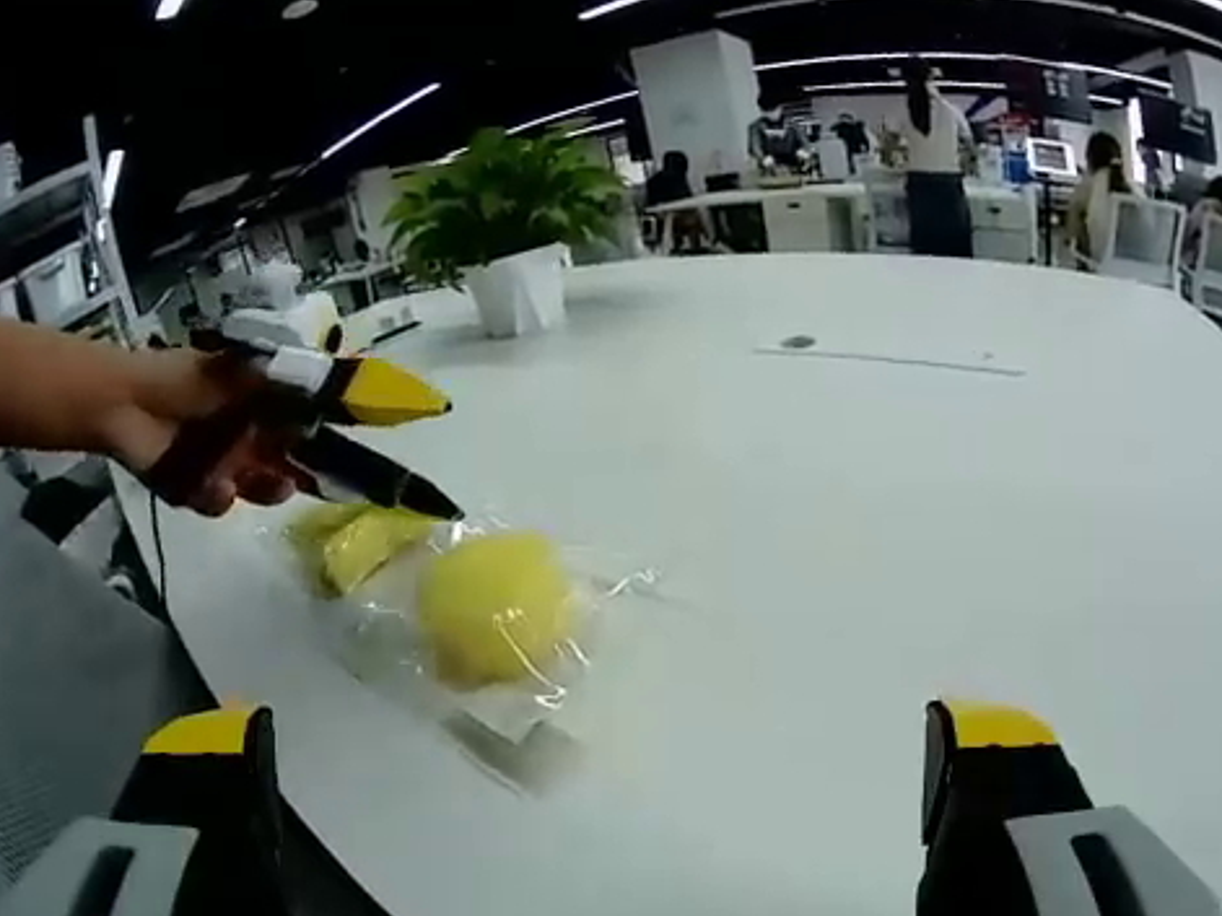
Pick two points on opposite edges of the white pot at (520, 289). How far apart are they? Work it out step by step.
Physical size ~ 13.4 cm
Edges: (478, 306), (561, 283)
Size in pixels = sqrt((561 - 478)**2 + (306 - 283)**2) = 86 px
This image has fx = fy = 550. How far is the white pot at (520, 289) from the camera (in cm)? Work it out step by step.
Distance = focal length * physical size / size in pixels = 550 * 13.4 / 86 = 85.7 cm
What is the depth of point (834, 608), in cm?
24.6
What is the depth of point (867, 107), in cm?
492.7
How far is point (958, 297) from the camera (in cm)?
62.6
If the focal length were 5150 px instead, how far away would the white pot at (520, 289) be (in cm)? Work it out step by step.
Distance = focal length * physical size / size in pixels = 5150 * 13.4 / 86 = 802.4 cm
